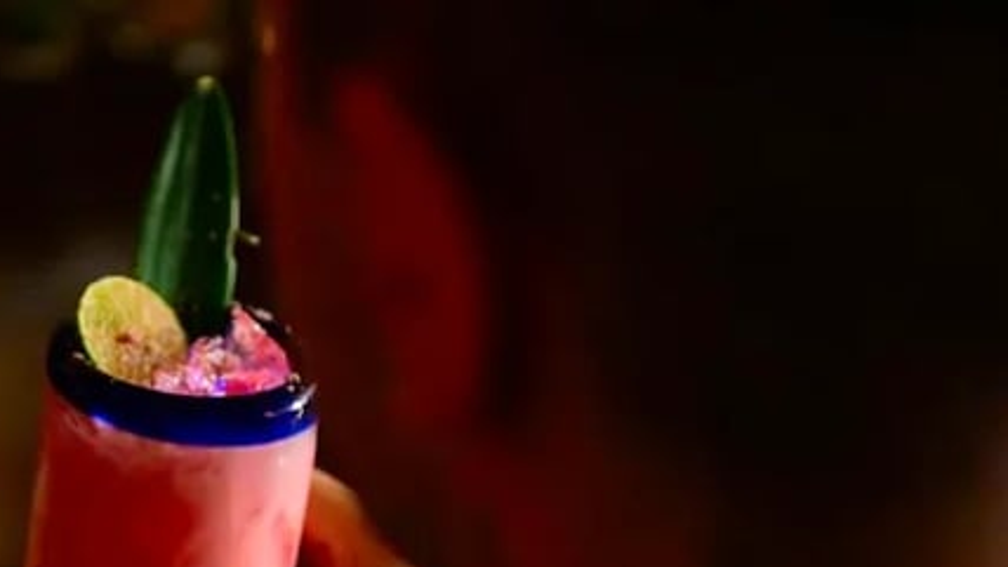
Q1. Give the depth of the green leaf garnish relative to the camera. (Unit: m)
A1. 0.93

Q2. Does the dried lime slice appear closer to the camera than the point at <670, 316> in this picture? (Y/N)
A2. N.

Q3. I'm checking: the point at <516, 474> further than 0.6 metres from the camera? (Y/N)
A3. Y.

Q4. If you measured straight from the green leaf garnish at <194, 212> to the dried lime slice at <130, 330> with a ruler, what would you get, in m?
A4. 0.03

